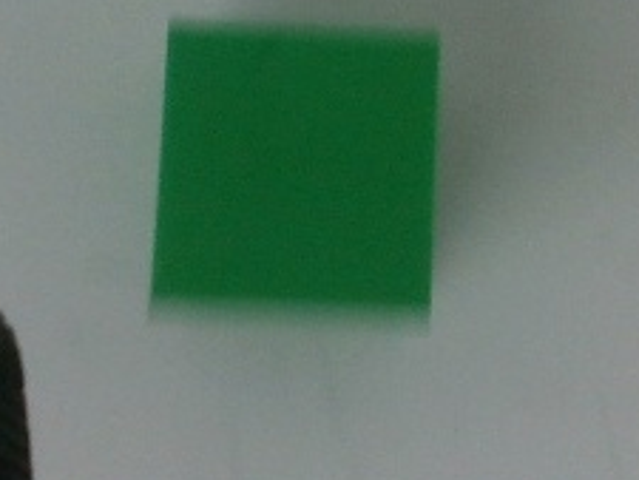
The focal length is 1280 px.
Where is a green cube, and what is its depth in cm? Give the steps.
Position in the image: (299, 103)
Edge pixels: (290, 300), (301, 28)
Span in pixels = sqrt((301 - 290)^2 + (300 - 28)^2) = 272 px
Actual span: about 4.9 cm
Depth = focal length * actual span / span in pixels = 1280 * 4.9 / 272 = 23.1 cm
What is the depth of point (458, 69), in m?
0.279
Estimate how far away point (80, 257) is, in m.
0.272
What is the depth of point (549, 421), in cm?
27.3
